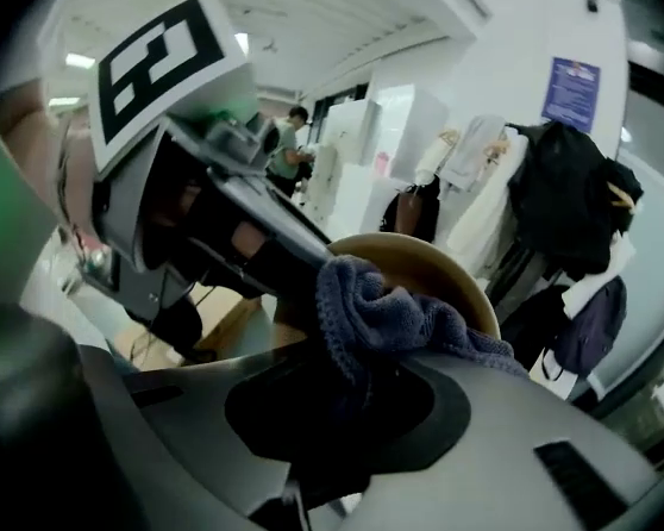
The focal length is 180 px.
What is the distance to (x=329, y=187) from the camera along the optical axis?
5.708ft

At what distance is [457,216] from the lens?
0.944 meters

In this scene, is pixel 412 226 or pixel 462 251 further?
pixel 412 226

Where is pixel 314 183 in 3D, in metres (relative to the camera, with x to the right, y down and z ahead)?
(-0.183, -0.807, 1.687)

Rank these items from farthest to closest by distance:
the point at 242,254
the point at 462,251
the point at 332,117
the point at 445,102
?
the point at 332,117 → the point at 445,102 → the point at 462,251 → the point at 242,254

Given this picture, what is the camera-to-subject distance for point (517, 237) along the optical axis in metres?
0.424

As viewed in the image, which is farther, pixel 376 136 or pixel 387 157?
pixel 376 136

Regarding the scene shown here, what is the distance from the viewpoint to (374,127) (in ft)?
3.903

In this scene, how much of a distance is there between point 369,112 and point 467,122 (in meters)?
0.794

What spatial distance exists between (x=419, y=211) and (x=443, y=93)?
1022 millimetres

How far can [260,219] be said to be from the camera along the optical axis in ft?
0.224

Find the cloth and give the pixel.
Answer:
(371, 311)

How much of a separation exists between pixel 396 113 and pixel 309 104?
4.303 m

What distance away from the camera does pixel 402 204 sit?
0.993m

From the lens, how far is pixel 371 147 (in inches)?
49.75

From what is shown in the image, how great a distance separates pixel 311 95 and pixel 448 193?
15.878ft

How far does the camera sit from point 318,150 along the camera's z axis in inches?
58.82

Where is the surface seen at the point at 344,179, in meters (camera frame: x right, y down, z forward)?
(0.095, -0.714, 1.387)
